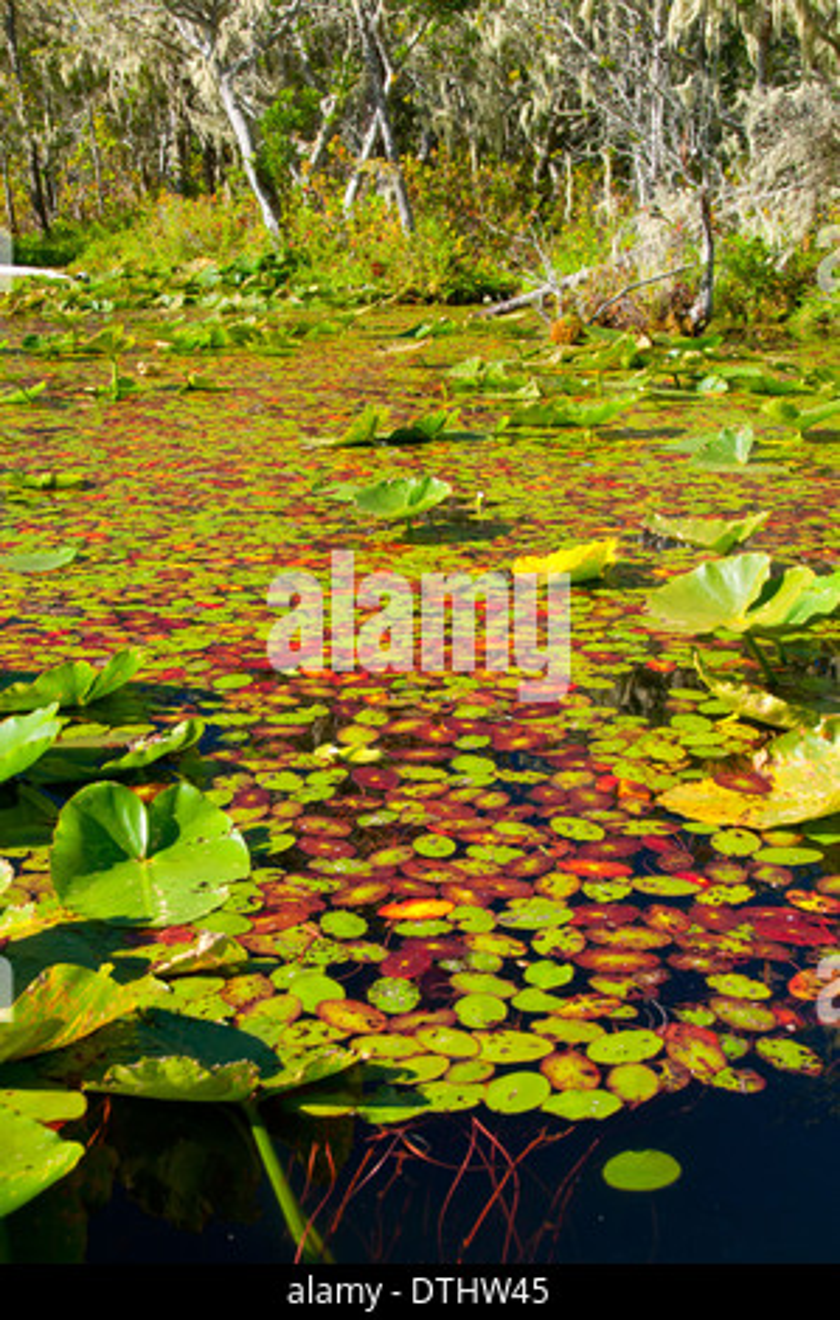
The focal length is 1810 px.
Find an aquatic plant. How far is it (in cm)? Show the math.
Location: (706, 529)
Endpoints: (647, 529), (762, 526)
Size in the image = √((762 - 647)² + (529 - 526)²) = 115 px
True size ≈ 30.6 cm
Distance = focal length × true size / size in the image = 1810 × 30.6 / 115 = 481.6 cm
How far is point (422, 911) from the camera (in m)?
3.903
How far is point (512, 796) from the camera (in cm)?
416.9
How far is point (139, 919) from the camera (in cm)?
384.2
